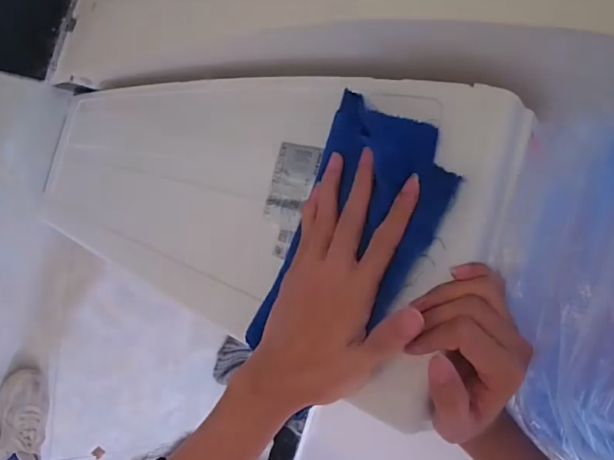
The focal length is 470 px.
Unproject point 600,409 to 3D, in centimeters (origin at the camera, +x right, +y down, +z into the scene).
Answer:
(18.1, 10.1, 23.0)

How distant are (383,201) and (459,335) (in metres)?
0.10

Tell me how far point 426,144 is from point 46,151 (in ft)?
2.33

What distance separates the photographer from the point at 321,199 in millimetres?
340

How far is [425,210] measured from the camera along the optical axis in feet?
1.00

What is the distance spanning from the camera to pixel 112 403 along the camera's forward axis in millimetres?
970

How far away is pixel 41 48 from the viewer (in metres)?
0.69

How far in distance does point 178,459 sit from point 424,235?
0.744 feet

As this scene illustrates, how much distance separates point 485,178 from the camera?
0.958 feet

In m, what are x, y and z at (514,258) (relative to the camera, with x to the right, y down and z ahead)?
(0.137, 0.016, 0.289)

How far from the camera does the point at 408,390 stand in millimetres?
289

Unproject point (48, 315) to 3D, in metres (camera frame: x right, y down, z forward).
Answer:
(-0.509, 0.160, 0.819)

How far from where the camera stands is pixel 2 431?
720mm

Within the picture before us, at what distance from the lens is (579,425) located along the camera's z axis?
0.790 feet

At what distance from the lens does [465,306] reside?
268mm
